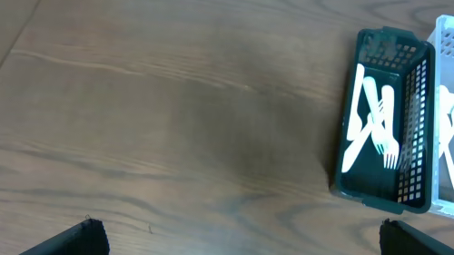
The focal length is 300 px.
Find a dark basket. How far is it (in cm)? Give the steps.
Pixel: (415, 141)
Opposite edges: (342, 113), (433, 126)
Size in pixels = sqrt((433 - 342)^2 + (126 - 113)^2) = 92 px
Physical size ≈ 13.0 cm
Depth = focal length * physical size / size in pixels = 300 * 13.0 / 92 = 42.4 cm
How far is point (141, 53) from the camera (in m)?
0.59
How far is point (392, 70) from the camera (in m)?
0.56
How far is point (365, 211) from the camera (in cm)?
47.2
